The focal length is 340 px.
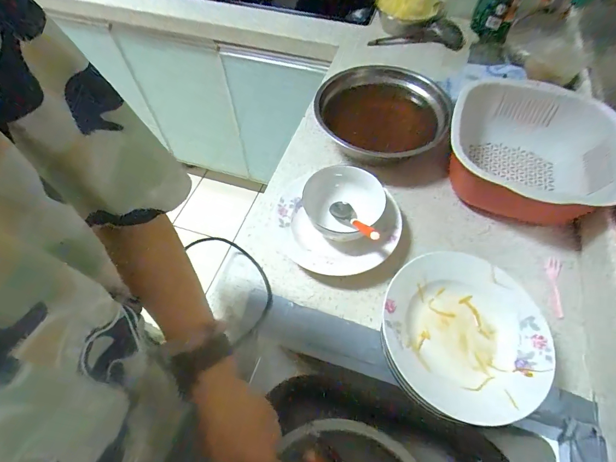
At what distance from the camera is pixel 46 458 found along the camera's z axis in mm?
206

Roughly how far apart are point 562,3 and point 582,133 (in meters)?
0.385

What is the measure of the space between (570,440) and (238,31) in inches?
43.82

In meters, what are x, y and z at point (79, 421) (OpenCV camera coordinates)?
(-0.152, 0.127, 0.225)

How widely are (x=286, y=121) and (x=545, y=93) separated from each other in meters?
0.781

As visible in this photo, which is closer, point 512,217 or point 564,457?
point 564,457

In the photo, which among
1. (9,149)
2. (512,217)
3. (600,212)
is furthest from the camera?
(512,217)

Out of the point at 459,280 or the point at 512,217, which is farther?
the point at 512,217

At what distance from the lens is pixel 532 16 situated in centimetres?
77.4

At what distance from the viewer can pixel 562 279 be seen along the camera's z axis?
0.508 meters

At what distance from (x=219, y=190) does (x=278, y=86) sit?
2.345 feet

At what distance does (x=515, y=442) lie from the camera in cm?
40.6

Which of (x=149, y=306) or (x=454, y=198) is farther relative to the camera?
(x=454, y=198)

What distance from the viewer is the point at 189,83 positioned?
122.3 cm

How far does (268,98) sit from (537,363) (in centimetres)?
103.4

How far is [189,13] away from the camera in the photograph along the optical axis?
1013 mm

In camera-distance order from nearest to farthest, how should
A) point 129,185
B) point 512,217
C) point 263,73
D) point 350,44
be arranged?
point 129,185, point 512,217, point 350,44, point 263,73

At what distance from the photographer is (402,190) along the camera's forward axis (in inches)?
23.87

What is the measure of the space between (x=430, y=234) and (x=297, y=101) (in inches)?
27.61

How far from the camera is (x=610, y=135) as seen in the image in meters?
0.557

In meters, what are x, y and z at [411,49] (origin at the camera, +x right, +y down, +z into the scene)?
(0.280, -0.492, 0.917)

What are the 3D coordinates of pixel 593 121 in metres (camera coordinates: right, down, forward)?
(0.491, -0.187, 0.580)

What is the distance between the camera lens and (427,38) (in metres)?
0.868
